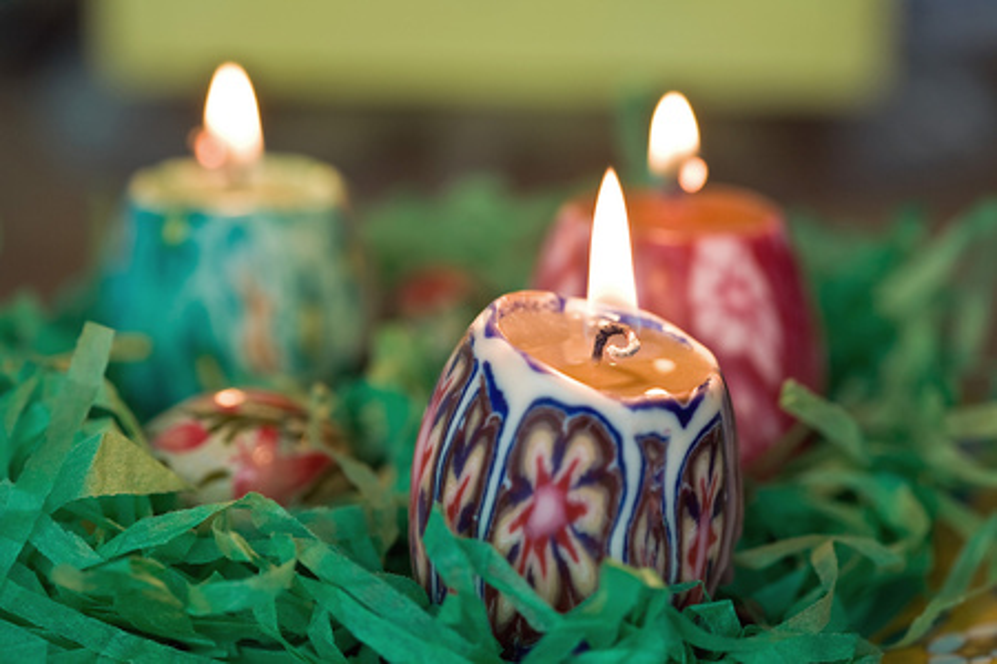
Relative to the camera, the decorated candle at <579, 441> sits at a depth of 30.2 centimetres.
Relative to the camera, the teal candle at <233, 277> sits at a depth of 41.7 centimetres.
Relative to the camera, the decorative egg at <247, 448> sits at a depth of 35.5 centimetres.
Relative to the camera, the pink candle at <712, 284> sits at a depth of 38.6 centimetres.
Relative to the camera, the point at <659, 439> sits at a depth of 30.2 centimetres.
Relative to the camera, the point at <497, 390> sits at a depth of 30.6 centimetres.
